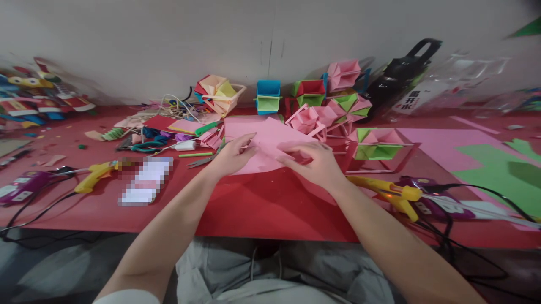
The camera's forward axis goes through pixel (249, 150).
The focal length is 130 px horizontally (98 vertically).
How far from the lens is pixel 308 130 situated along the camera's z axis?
416 millimetres

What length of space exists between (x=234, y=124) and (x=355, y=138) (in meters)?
0.382

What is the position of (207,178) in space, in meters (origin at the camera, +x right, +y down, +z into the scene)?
(-0.077, 0.067, 0.243)

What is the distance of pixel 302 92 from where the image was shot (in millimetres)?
437

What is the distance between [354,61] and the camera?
37.4 centimetres

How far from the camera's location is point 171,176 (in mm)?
358

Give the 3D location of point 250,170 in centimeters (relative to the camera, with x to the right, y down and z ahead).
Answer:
(0.2, 5.9, 30.1)

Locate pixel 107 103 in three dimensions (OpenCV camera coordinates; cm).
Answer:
(-63.5, -27.9, 59.4)

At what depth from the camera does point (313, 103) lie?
49.1 cm

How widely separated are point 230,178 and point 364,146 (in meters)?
0.347

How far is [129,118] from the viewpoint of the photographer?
55.5 cm

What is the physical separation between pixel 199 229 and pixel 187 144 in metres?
0.293

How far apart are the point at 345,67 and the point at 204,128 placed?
0.486 meters

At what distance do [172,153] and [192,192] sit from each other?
0.770ft

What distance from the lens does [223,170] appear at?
0.826 ft

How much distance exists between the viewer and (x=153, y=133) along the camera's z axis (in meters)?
0.476

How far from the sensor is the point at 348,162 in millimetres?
315

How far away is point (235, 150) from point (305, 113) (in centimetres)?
28.3
